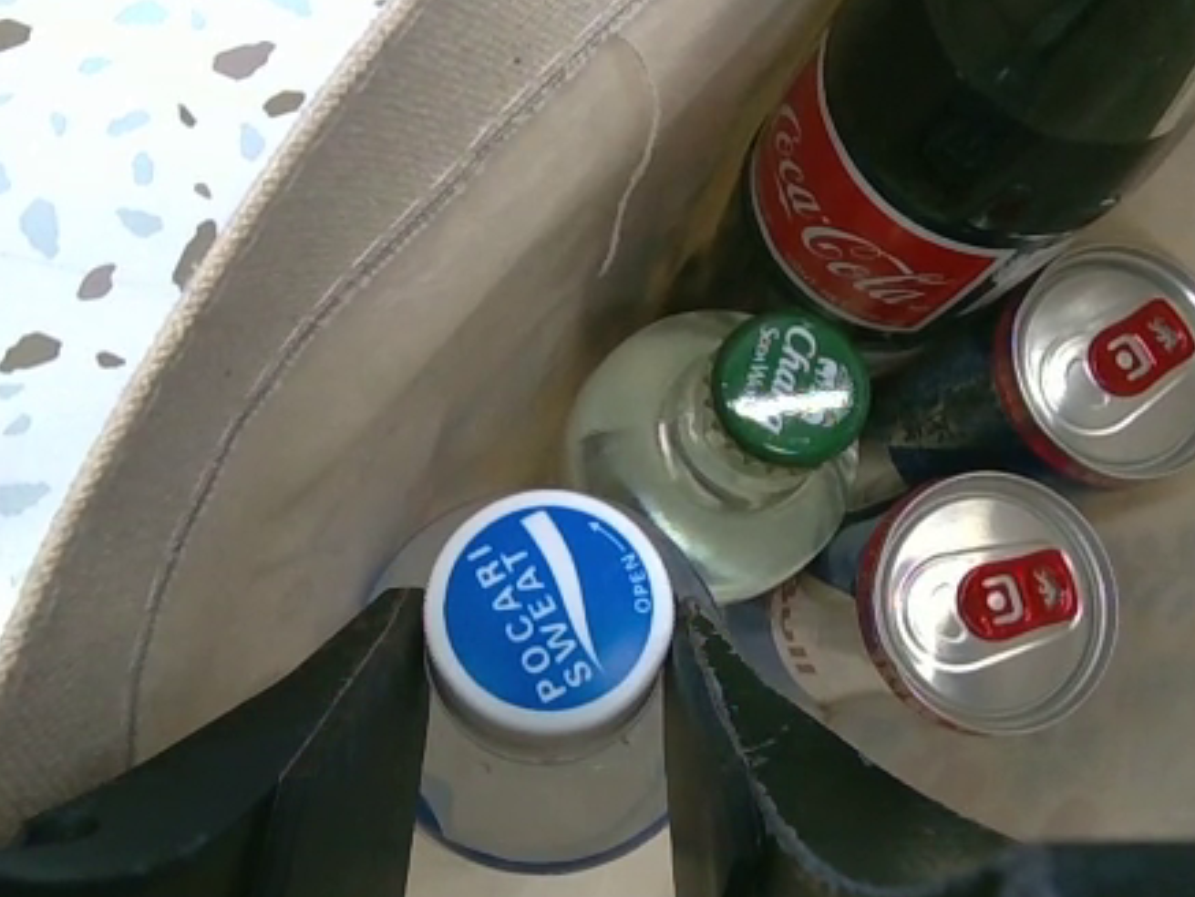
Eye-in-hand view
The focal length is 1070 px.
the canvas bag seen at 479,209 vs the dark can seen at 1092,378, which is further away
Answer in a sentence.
Comparing the canvas bag seen at 479,209 with the dark can seen at 1092,378, the object at greater depth is the dark can.

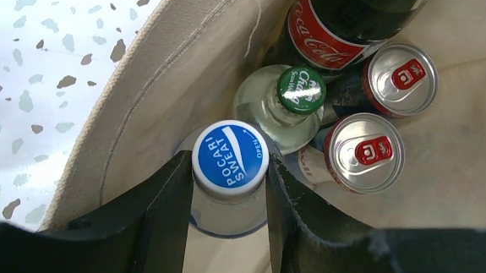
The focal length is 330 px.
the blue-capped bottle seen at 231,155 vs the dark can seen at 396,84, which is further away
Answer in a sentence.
Comparing the blue-capped bottle seen at 231,155 with the dark can seen at 396,84, the object at greater depth is the dark can.

